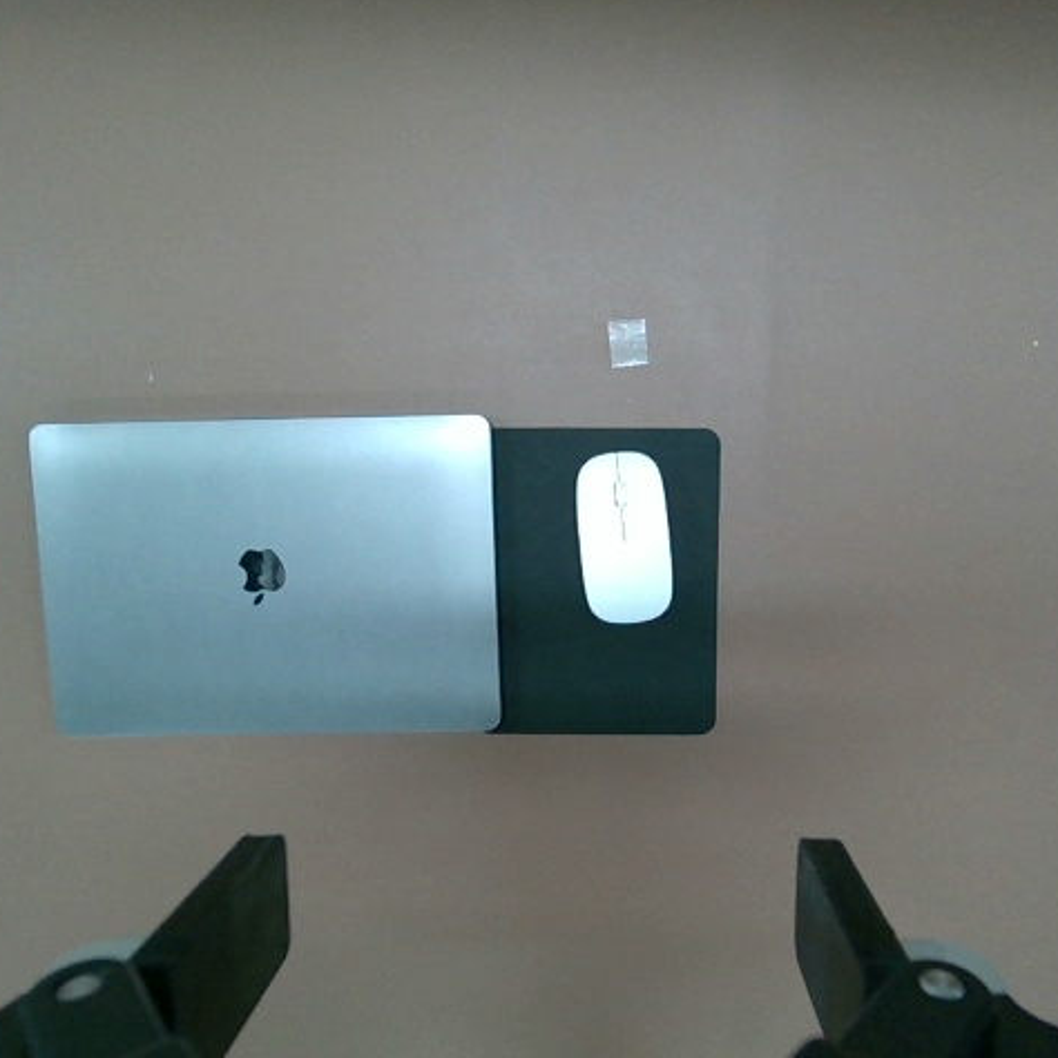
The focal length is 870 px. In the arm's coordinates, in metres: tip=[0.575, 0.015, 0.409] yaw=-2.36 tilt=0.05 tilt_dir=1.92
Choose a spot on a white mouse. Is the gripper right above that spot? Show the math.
White mouse: pixel (623, 534)
Where the gripper would land: (596, 542)
Error right in the image ≈ 0.018 m
Error up in the image ≈ 0.004 m
Image right, in the arm's axes = (cos(yaw), sin(yaw)) = (cos(-2.36), sin(-2.36)) = (-0.710, -0.704)
Image up, in the arm's axes = (-sin(yaw), cos(yaw)) = (0.704, -0.710)
Move = error right × image right + error up × image up = 0.018 × (-0.710, -0.704) + 0.004 × (0.704, -0.710) = (-0.010, -0.016) m
Goal = tip + move = (0.575, 0.015) + (-0.010, -0.016) = (0.565, -0.001) m
Distance to move = √((-0.010)² + (-0.016)²) = 0.019 m
Lined up (within 0.02 m)? 0.019 < 0.02, so yes
